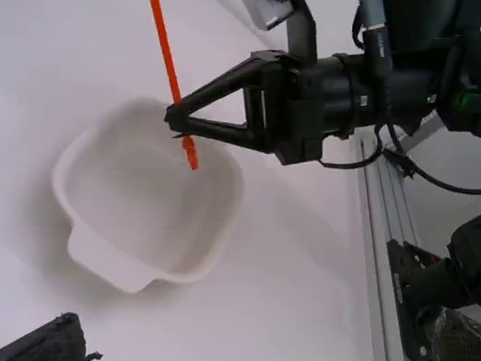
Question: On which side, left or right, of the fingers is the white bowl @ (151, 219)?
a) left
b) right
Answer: a)

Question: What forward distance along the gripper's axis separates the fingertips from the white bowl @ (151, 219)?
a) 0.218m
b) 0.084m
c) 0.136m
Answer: a)

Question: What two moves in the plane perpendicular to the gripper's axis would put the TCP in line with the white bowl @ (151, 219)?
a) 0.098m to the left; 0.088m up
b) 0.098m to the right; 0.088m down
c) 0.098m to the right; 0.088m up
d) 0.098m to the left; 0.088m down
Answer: d)

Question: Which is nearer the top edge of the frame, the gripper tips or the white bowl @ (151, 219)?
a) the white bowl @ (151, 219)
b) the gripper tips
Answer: a)

